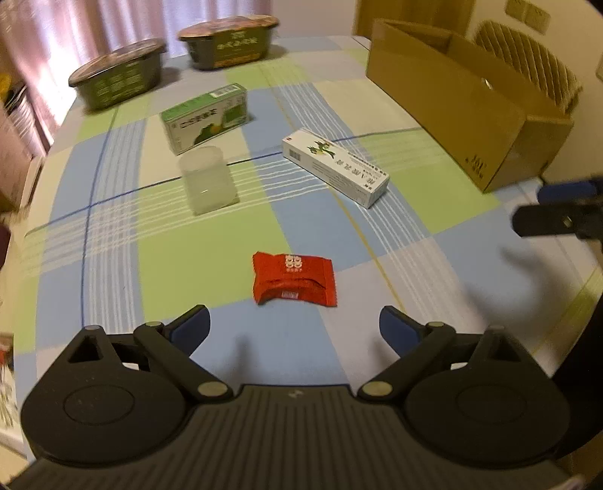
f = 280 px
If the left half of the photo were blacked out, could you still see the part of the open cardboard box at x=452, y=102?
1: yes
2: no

1

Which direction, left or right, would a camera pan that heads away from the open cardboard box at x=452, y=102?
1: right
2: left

2

